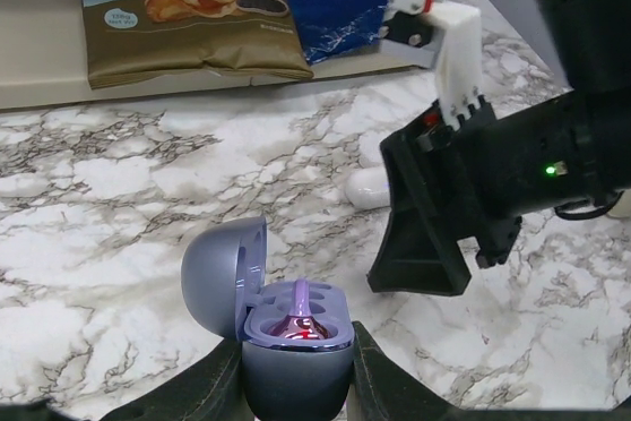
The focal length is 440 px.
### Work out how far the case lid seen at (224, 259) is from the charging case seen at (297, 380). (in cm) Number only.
4.6

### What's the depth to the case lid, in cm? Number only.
12.3

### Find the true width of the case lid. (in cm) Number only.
2.6

